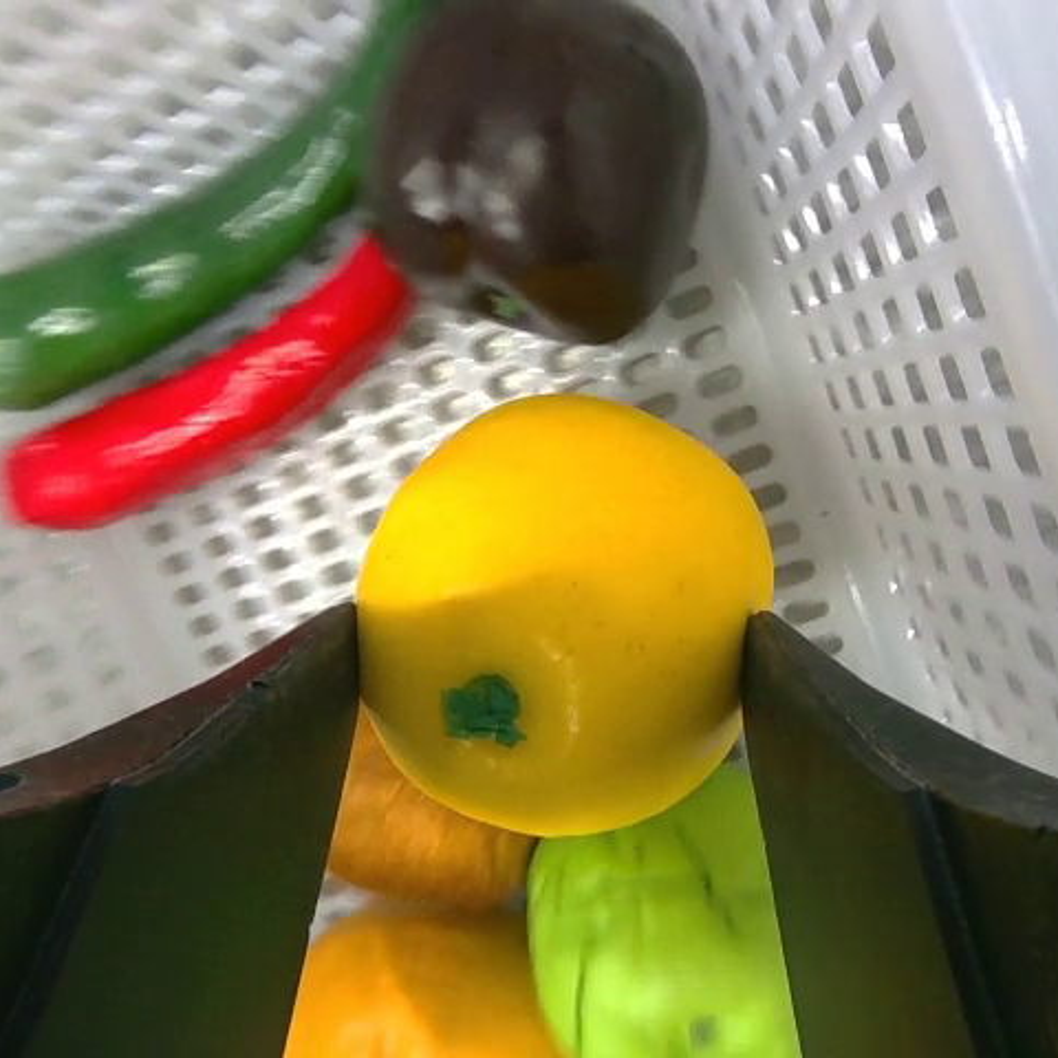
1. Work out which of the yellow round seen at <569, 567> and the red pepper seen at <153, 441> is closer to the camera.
The yellow round.
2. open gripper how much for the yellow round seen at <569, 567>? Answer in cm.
Roughly 6.1 centimeters.
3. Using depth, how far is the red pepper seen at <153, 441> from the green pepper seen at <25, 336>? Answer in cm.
Roughly 3.5 centimeters.
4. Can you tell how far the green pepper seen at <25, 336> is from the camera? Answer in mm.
Roughly 191 millimeters.
